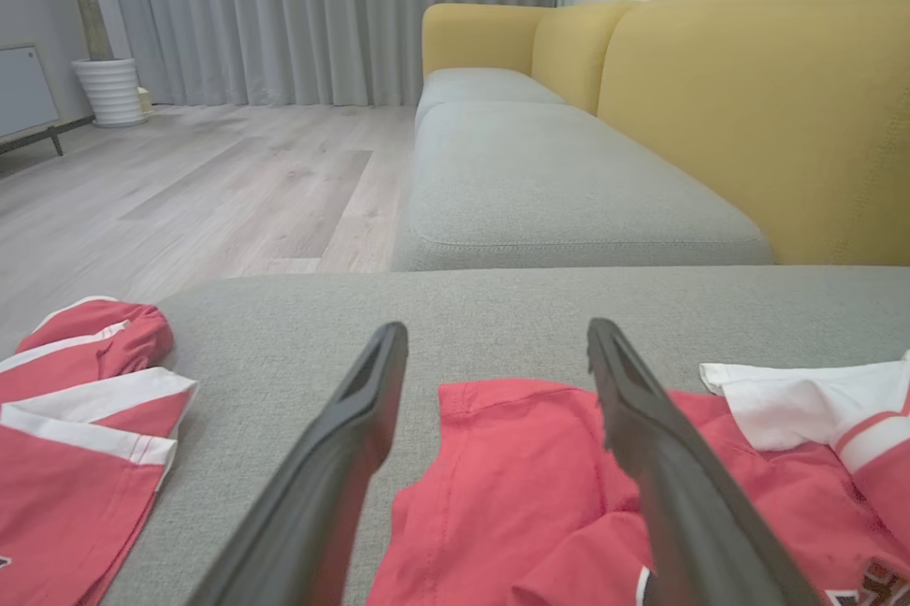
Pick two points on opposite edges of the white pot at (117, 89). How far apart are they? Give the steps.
Physical size ≈ 28.0 cm
Edge pixels: (87, 96), (137, 86)
Size in the image = √((137 − 87)² + (96 − 86)²) = 51 px
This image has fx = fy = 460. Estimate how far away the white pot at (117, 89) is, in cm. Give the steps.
Distance = focal length × physical size / size in the image = 460 × 28.0 / 51 = 252.5 cm
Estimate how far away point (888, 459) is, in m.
0.19
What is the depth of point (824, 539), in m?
0.18
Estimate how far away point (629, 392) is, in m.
0.08
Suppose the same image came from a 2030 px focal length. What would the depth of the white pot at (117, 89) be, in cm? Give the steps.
Distance = focal length × physical size / size in the image = 2030 × 28.0 / 51 = 1114.5 cm
